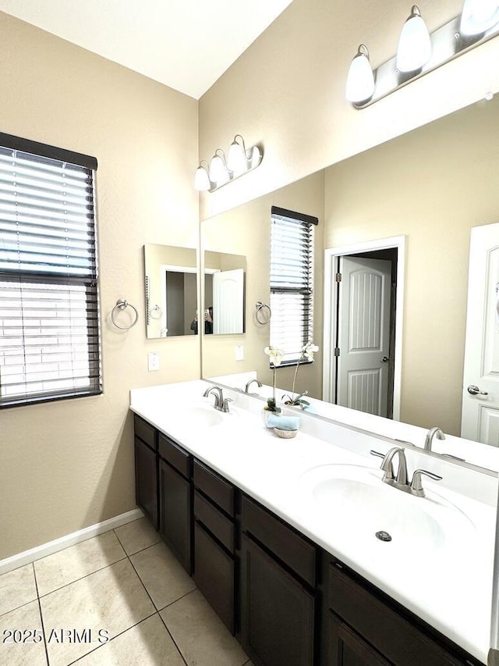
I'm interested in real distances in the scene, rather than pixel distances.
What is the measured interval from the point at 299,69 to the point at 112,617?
9.02 feet

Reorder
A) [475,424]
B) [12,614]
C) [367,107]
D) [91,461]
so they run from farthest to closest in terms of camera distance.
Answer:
[91,461]
[12,614]
[367,107]
[475,424]

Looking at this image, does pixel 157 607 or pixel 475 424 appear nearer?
pixel 475 424

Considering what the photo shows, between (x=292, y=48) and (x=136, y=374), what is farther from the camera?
(x=136, y=374)

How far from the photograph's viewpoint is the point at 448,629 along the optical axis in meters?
0.65

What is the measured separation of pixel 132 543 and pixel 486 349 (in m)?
2.18

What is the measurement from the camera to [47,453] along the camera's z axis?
1.90 metres

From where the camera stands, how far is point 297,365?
1694mm

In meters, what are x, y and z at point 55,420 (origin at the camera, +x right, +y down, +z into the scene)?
(-1.13, 0.51, 1.92)

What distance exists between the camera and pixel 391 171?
126 centimetres

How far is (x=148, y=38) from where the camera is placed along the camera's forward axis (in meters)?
1.82

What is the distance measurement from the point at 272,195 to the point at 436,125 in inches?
33.5

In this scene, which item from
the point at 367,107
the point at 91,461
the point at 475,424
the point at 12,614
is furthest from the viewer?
the point at 91,461

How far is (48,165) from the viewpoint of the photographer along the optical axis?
1824 millimetres

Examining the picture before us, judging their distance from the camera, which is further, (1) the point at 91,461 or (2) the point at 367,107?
(1) the point at 91,461

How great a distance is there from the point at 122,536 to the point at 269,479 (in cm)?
146

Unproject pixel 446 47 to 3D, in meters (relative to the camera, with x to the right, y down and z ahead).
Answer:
(0.64, -0.92, 1.06)

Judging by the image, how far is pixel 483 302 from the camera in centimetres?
105

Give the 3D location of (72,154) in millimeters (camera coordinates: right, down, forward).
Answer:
(-999, -1010, 1861)

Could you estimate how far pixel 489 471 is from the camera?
104cm

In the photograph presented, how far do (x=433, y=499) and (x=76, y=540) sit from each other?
2059mm

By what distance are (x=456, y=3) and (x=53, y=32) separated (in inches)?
75.9

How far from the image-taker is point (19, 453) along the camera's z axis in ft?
5.95
